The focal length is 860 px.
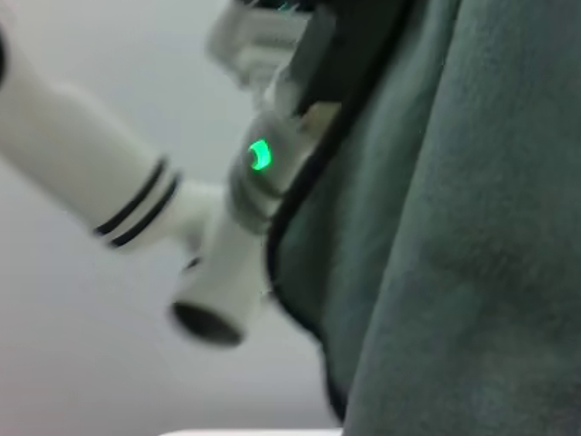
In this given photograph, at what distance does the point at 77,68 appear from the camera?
2.738 ft

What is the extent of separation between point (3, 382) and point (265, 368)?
0.819 feet

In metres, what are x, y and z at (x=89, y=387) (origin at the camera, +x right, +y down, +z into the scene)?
(-0.193, 0.164, 0.867)

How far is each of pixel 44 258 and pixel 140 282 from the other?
9.3cm

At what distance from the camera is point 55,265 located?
2.798 ft

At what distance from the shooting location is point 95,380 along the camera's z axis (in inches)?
34.12

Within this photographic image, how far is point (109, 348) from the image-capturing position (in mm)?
863

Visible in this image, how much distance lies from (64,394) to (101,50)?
1.098ft

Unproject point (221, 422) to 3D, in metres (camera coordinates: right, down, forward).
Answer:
(-0.067, 0.203, 0.873)

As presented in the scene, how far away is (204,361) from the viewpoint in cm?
86.5

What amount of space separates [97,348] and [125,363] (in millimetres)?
30

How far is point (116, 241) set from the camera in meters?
0.51

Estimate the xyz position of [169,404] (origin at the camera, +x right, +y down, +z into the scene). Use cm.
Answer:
(-11.8, 18.3, 87.0)

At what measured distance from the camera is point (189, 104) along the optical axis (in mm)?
836

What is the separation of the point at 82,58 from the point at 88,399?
33.0cm

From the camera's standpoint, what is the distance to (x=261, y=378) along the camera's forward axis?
870 mm

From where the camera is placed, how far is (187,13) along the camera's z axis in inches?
32.51

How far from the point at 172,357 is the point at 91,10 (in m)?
0.34
